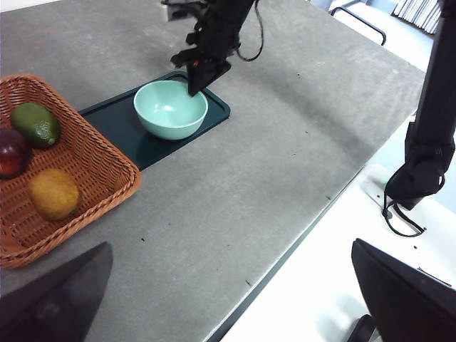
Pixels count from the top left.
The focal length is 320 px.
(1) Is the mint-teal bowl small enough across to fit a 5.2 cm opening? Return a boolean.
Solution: False
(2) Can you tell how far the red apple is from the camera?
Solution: 43.6 cm.
